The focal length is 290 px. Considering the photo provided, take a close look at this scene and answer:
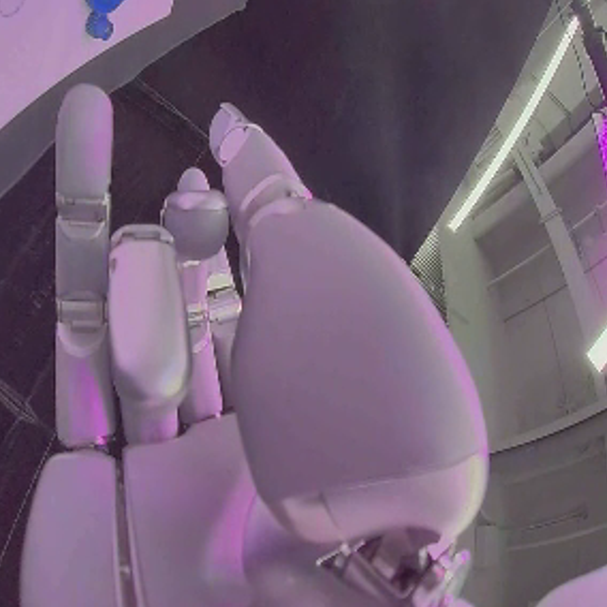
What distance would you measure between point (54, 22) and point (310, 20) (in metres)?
0.865

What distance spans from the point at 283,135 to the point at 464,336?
1727mm

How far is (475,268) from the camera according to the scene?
242.5 cm

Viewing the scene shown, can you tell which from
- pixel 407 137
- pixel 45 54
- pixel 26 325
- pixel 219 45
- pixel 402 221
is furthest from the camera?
pixel 402 221

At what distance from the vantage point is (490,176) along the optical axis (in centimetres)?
192.5

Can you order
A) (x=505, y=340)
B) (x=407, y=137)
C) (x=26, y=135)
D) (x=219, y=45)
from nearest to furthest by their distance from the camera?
(x=26, y=135) < (x=219, y=45) < (x=407, y=137) < (x=505, y=340)

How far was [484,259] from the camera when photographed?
2622 mm

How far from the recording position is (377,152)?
40.52 inches

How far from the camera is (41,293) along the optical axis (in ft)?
1.686

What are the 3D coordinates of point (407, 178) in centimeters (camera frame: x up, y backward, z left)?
(39.7, -110.2, -43.5)

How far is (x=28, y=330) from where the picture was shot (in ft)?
1.565

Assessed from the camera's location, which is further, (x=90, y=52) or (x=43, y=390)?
(x=43, y=390)

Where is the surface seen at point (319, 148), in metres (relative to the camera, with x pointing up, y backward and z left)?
(0.458, -1.006, -0.067)

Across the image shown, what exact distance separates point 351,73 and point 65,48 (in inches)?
36.41

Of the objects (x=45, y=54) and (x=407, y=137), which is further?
(x=407, y=137)

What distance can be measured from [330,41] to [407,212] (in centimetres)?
66.2

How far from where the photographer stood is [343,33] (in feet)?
2.523

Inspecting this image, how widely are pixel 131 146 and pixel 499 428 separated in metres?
2.809

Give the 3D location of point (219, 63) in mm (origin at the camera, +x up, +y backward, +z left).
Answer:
(635, -785, 273)

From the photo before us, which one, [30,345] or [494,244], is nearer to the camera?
[30,345]

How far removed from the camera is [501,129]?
2220 mm

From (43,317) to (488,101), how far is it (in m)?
1.605

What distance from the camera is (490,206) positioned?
2507 millimetres
